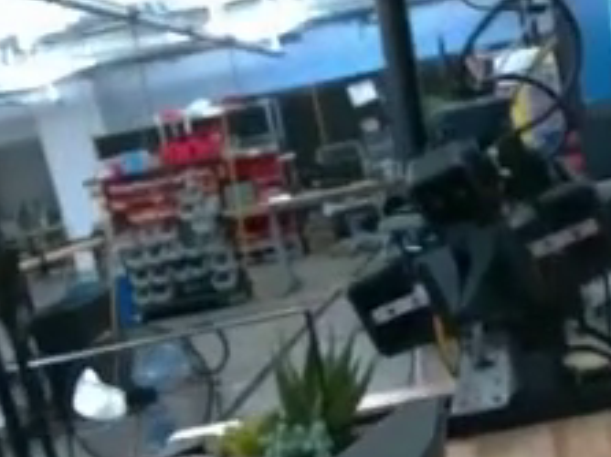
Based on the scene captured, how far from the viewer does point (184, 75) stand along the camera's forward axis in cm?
439.7

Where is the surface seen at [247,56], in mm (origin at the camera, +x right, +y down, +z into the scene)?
(-246, -806, 4362)

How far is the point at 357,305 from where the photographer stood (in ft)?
2.10

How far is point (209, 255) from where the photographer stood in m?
4.15

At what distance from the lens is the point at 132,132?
4.36 meters

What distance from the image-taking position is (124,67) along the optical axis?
4.42 metres

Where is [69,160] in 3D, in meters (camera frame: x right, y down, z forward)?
(-1.062, -0.310, 4.451)

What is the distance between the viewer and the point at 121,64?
4425mm

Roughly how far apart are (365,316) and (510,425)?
0.424 ft

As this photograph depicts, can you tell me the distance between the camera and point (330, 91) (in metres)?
4.26

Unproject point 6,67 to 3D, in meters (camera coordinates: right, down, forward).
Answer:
(-1.333, -0.733, 4.469)

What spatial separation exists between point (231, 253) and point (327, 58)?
3.365 feet

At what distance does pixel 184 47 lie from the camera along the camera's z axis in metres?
4.39

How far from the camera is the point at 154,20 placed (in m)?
4.37
